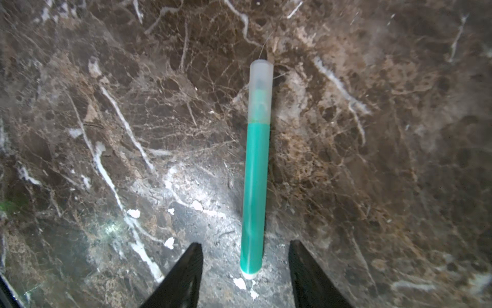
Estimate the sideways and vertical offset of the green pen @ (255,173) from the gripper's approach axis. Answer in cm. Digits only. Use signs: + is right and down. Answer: 1, -3
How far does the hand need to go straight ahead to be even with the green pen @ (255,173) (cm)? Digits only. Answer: 3
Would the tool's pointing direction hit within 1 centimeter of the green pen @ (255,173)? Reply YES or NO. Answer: NO
